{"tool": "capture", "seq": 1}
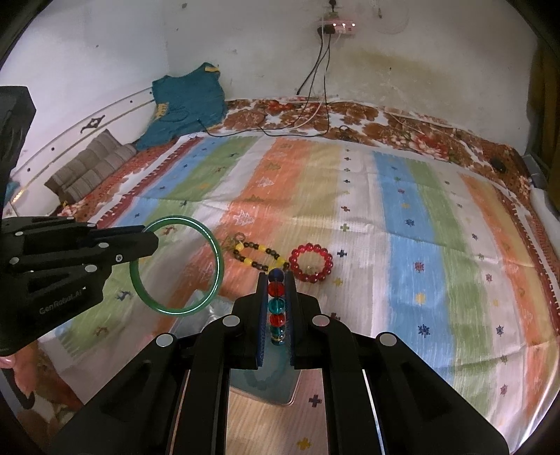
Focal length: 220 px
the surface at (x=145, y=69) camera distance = 0.76 m
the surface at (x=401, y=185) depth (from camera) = 0.48 m
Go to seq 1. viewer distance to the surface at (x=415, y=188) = 0.47 m
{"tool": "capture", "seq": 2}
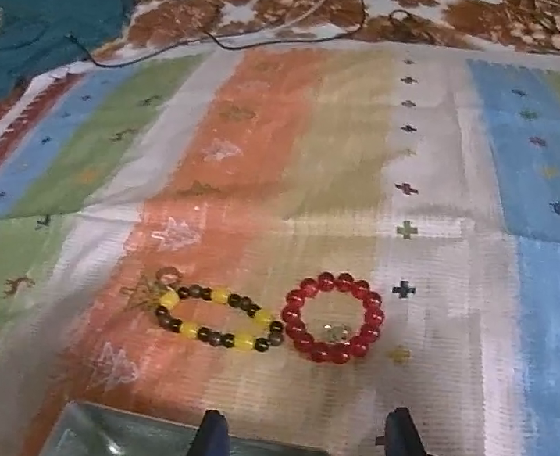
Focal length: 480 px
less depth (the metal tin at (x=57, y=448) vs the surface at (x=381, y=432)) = The metal tin at (x=57, y=448)
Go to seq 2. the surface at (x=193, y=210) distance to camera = 0.42 m
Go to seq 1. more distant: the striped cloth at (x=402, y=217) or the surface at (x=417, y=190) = The surface at (x=417, y=190)
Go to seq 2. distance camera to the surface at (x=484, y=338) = 0.29 m
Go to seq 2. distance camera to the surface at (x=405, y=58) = 0.63 m
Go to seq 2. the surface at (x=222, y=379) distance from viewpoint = 0.29 m
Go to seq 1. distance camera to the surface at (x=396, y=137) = 0.69 m
